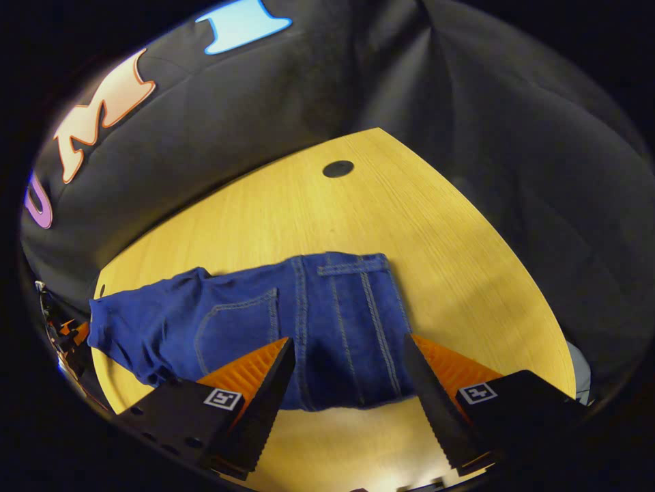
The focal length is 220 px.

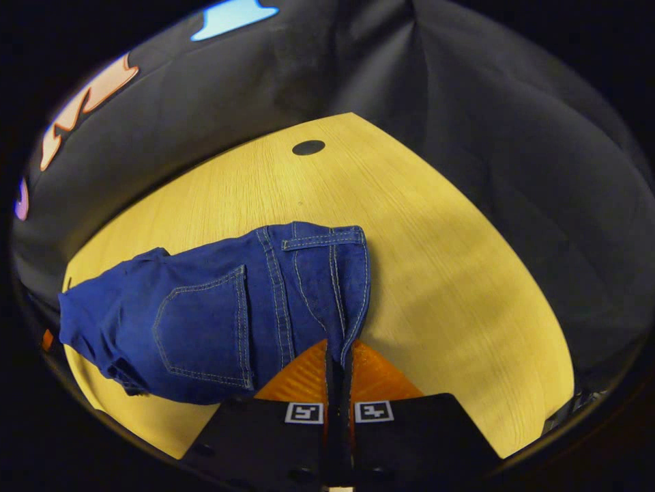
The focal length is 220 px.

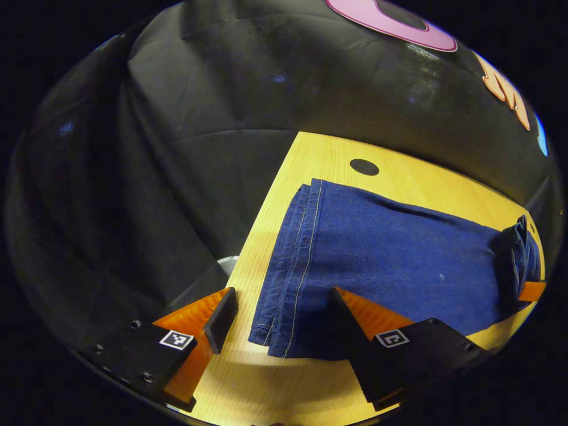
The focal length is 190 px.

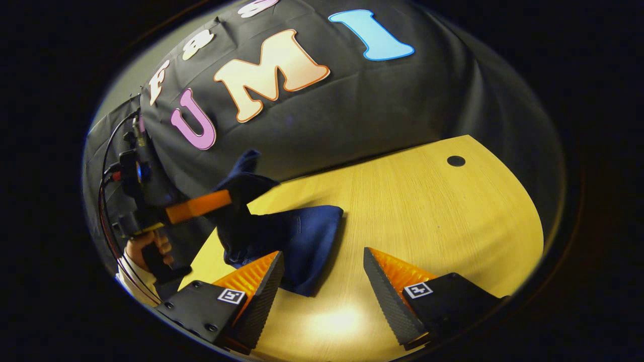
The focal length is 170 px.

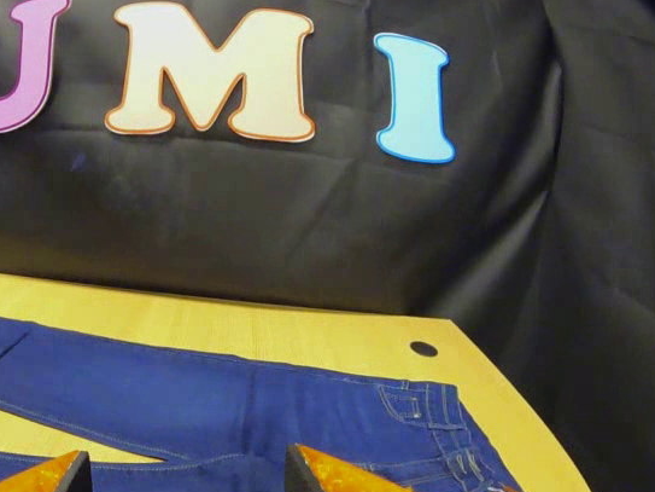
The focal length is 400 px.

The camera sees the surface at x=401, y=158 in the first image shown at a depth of 13.4 inches.
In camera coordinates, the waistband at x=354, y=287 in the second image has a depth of 6.9 inches.
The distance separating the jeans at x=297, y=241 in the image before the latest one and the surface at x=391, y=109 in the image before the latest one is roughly 19.5 inches.
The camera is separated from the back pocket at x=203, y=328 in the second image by 6.8 inches.
